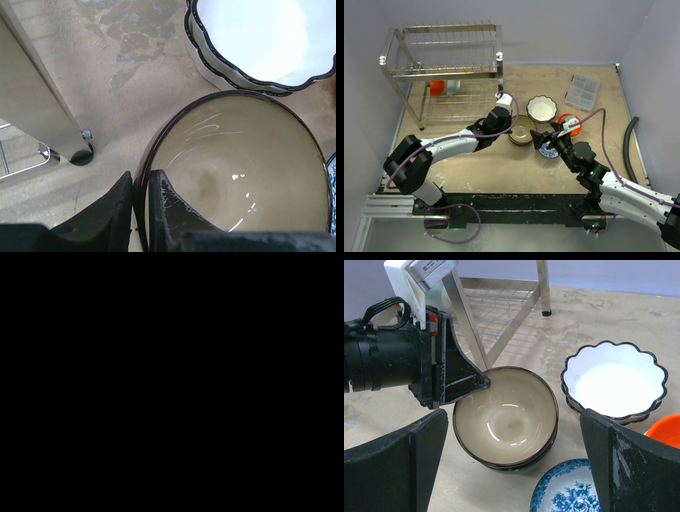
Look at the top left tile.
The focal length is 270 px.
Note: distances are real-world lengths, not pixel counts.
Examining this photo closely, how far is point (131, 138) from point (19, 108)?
16.6cm

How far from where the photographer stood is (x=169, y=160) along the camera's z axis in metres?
0.184

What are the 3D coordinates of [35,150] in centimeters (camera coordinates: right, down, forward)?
(-11.5, 2.1, 23.2)

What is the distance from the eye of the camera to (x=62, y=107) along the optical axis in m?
0.101

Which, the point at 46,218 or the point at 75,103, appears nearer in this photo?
the point at 46,218

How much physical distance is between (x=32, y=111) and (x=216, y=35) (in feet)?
0.649

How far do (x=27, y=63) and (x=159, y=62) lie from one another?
0.212 m

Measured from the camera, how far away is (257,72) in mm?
252

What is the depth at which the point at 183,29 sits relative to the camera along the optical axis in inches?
11.00

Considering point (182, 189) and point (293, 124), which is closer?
point (293, 124)

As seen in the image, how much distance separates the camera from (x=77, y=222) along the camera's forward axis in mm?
79

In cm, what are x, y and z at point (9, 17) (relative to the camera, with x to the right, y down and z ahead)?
(-2.9, -2.0, 4.9)

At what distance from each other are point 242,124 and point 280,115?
2.4 cm

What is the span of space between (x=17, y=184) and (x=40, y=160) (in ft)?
0.086

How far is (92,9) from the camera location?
0.872 feet

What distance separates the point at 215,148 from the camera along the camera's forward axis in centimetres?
19.6

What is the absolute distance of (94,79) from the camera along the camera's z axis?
0.253 m

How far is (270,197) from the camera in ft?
0.649

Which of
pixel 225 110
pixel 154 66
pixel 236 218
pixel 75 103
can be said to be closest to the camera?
pixel 225 110

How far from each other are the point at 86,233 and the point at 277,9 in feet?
0.904

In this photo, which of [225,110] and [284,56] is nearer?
[225,110]

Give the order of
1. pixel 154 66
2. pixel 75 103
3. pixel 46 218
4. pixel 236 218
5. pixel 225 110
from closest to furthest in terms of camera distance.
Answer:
pixel 225 110 → pixel 236 218 → pixel 46 218 → pixel 75 103 → pixel 154 66

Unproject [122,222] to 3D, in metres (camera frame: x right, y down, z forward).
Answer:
(-0.015, 0.031, 0.088)
